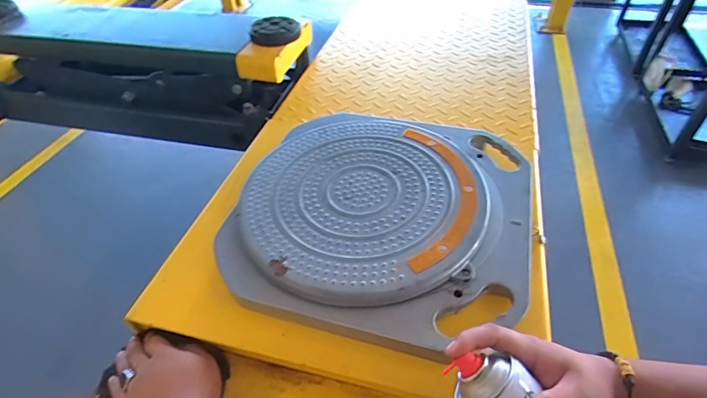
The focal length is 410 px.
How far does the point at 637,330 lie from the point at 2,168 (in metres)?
2.612

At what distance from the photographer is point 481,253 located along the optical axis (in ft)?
1.591

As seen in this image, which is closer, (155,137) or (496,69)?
(496,69)

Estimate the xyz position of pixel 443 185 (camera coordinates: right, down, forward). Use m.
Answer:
(0.122, -0.018, 0.551)

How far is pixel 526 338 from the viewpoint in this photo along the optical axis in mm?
358

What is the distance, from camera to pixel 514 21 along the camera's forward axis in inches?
40.45

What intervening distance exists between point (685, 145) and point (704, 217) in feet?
1.386

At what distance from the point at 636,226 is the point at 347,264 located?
1.986m

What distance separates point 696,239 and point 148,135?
88.59 inches

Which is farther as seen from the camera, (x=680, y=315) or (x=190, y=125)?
(x=680, y=315)

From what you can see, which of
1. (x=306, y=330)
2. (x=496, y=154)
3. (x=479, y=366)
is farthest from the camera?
(x=496, y=154)

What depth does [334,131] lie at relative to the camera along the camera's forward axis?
65.4 cm

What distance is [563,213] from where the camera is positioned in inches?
77.18

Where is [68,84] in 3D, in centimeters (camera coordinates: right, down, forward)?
(-74.8, -29.9, 106.4)

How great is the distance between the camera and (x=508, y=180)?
592 millimetres

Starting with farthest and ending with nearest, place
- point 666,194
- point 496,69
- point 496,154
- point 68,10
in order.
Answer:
point 666,194
point 68,10
point 496,69
point 496,154

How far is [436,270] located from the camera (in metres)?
0.459

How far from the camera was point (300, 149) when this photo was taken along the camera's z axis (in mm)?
626

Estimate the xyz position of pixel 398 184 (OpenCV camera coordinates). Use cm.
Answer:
(6.3, -2.0, 56.0)

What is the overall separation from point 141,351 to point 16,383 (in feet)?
4.542

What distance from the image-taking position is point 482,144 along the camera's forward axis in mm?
658

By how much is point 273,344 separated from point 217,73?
67.6 centimetres

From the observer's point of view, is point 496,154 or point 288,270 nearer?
point 288,270
